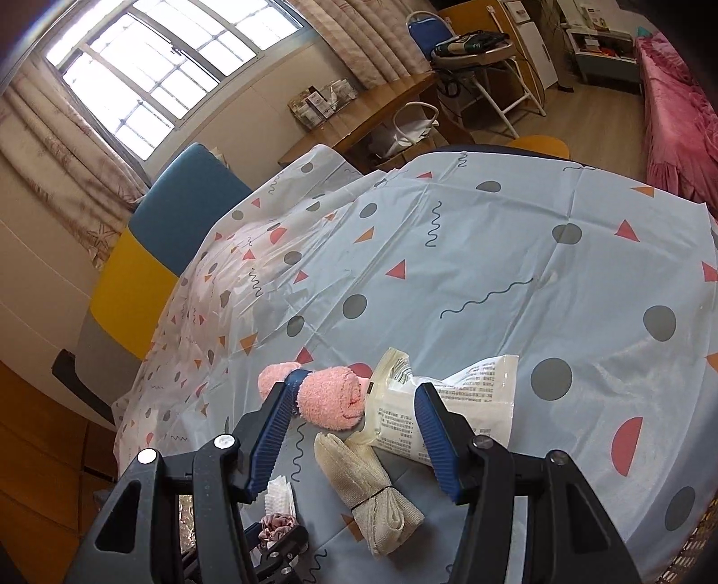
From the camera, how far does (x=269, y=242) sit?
1.540ft

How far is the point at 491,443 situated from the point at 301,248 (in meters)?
0.425

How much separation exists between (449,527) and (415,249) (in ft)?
0.878

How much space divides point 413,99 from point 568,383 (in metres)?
0.845

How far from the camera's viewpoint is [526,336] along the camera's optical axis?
6.92 inches

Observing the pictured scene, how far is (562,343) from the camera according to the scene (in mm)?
155

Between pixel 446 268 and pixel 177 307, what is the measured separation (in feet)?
2.544

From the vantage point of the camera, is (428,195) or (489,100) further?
(489,100)

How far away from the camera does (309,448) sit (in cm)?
24.6

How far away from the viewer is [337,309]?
32.0 cm

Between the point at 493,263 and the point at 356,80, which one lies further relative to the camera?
the point at 356,80

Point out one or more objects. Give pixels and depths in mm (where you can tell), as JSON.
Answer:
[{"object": "packet", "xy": [449, 404]}, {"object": "pink towel", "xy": [330, 400], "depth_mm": 217}, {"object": "white cloth", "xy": [281, 494], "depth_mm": 220}, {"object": "beige cloth", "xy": [373, 490], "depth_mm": 166}]

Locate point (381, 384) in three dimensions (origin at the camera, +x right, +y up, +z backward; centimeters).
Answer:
(2.2, -5.4, -20.5)

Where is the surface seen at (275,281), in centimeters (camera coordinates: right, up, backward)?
(-12.0, 4.9, -41.5)

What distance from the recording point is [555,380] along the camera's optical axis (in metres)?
0.146

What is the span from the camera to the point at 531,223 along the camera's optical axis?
0.708ft

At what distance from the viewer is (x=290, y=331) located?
35.3 cm

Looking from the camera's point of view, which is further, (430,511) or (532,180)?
(532,180)
